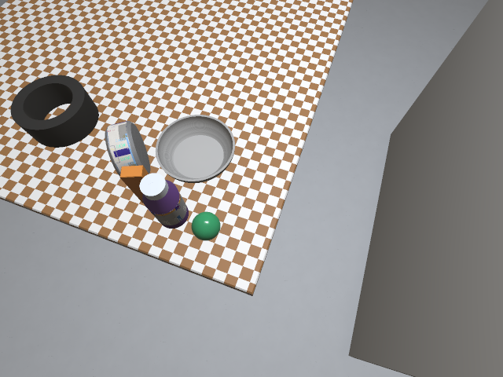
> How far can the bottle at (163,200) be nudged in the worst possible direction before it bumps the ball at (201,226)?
around 0.016 metres
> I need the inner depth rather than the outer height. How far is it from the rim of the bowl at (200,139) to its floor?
around 0.028 metres
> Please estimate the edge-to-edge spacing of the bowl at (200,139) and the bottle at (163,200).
around 0.019 metres
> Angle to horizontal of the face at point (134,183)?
around 90 deg
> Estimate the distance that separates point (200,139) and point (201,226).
around 0.164 metres
